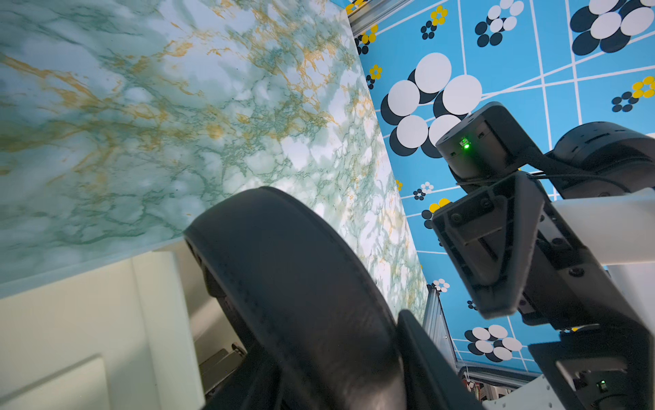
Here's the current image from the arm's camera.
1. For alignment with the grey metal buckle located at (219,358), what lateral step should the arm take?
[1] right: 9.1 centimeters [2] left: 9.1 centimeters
[2]
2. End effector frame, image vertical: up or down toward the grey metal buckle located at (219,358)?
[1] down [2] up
[1]
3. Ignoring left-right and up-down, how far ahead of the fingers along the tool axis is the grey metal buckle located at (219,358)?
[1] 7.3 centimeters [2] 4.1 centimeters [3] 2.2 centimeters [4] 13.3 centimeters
[2]
